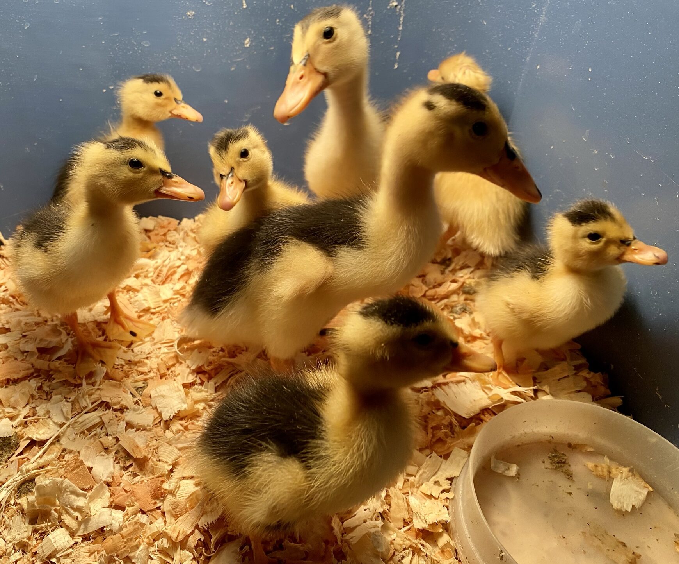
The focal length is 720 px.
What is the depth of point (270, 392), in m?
0.246
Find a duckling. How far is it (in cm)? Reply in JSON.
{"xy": [353, 231], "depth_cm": 27.5}
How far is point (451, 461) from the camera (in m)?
0.289
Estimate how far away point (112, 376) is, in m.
0.314
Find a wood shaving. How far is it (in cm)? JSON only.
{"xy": [622, 484], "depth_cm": 28.5}
